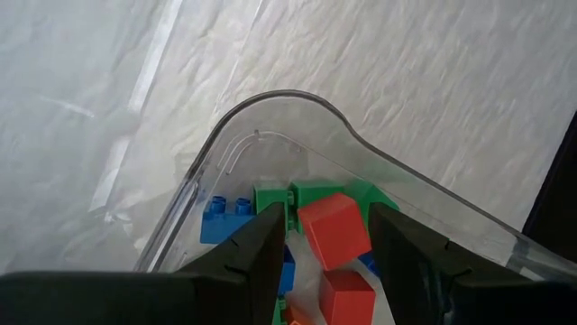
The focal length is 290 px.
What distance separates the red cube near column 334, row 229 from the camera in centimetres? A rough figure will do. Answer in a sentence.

From the viewpoint of this photo, the red cube near column 334, row 229 is 17 centimeters away.

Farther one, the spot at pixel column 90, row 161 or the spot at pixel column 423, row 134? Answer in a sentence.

From the camera's viewpoint, the farther of the spot at pixel column 90, row 161 and the spot at pixel column 423, row 134 is the spot at pixel column 423, row 134.

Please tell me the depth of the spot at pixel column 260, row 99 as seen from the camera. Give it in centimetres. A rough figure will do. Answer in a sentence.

The spot at pixel column 260, row 99 appears at a camera distance of 21 centimeters.

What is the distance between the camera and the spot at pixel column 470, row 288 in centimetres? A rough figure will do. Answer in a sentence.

The spot at pixel column 470, row 288 has a depth from the camera of 5 centimeters.

